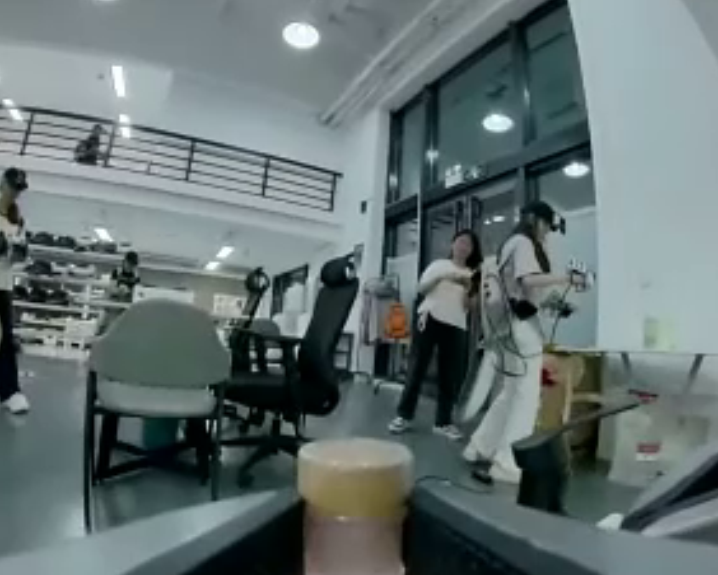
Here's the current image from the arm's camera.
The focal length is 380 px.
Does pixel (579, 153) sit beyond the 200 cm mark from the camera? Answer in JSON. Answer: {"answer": true}
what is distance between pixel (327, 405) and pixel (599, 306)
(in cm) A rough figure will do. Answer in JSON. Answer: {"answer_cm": 217}
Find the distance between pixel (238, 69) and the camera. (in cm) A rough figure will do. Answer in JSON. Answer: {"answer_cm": 586}
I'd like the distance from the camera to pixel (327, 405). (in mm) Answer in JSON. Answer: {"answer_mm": 1859}
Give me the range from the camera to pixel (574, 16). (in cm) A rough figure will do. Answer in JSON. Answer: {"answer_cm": 293}
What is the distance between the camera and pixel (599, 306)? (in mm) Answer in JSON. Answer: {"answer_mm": 2626}
